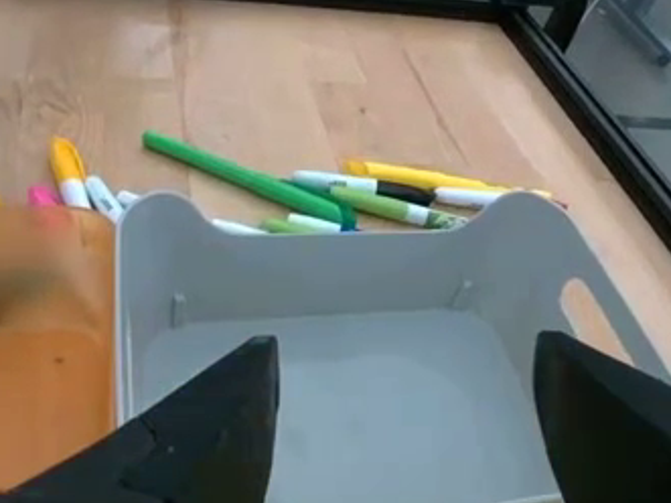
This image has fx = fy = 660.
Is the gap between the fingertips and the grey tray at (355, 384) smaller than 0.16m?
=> No.
